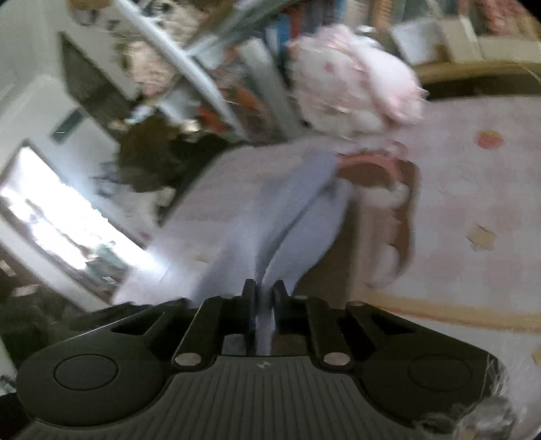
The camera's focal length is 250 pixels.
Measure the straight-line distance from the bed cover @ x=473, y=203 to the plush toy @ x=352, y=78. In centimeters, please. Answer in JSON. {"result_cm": 22.4}
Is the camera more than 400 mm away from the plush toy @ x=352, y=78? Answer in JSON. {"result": false}
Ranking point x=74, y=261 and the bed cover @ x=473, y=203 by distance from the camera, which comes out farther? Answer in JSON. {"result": "point x=74, y=261"}
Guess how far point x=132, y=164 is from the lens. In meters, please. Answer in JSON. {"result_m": 0.760}
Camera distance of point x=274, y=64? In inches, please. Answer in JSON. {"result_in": 18.0}
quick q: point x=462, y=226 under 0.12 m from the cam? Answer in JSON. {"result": false}
